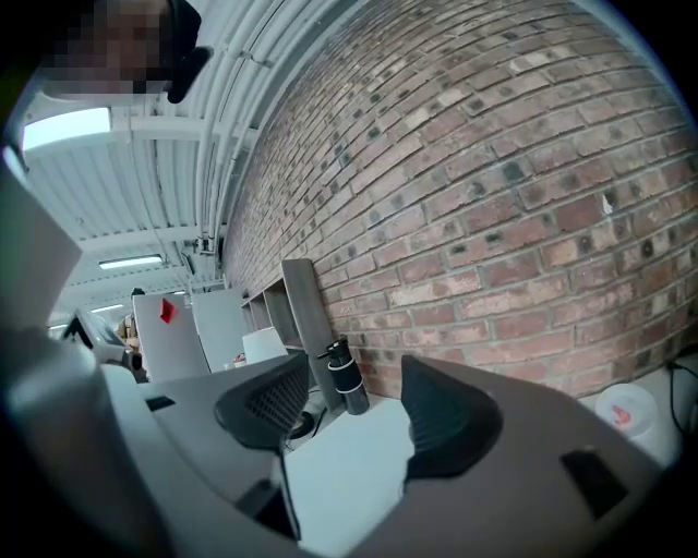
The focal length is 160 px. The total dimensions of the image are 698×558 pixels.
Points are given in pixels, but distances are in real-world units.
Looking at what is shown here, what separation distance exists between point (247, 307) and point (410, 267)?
120.3cm

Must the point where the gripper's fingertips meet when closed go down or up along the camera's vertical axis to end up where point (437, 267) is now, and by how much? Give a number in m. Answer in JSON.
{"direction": "up", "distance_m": 0.077}

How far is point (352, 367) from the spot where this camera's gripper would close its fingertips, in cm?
43.3

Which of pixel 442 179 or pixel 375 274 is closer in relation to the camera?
pixel 442 179

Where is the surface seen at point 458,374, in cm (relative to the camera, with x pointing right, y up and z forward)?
(5.1, -4.6, 6.4)

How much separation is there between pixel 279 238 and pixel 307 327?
1.808ft

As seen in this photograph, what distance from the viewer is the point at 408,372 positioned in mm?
90

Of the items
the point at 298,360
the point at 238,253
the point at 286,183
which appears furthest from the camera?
the point at 238,253

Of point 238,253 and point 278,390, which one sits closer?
point 278,390

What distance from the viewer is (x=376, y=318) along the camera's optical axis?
0.491 m

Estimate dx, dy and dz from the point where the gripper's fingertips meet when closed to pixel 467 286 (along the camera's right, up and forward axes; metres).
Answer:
(0.257, 0.036, 0.204)

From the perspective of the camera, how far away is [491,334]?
0.282 meters

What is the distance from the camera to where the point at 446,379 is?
64 millimetres

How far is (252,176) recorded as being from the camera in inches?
45.07

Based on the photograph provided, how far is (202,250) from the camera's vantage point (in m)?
2.371

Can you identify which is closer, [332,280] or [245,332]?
[332,280]

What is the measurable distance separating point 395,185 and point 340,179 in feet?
0.696

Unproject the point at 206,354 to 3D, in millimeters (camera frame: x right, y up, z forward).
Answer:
(-1300, -693, 1128)

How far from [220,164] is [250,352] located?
5.333 feet

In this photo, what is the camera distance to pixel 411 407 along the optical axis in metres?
0.084

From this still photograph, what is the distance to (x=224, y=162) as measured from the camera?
1.083 meters

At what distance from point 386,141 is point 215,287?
3435 mm

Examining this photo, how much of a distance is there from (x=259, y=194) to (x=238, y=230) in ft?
2.724

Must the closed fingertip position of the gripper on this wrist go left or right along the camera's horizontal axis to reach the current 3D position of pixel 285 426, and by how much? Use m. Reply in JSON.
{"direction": "left", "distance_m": 0.026}

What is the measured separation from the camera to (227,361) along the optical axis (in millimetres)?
1236

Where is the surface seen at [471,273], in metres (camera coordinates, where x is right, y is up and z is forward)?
(0.254, 0.011, 0.301)

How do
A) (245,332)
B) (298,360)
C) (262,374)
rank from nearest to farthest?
(262,374)
(298,360)
(245,332)
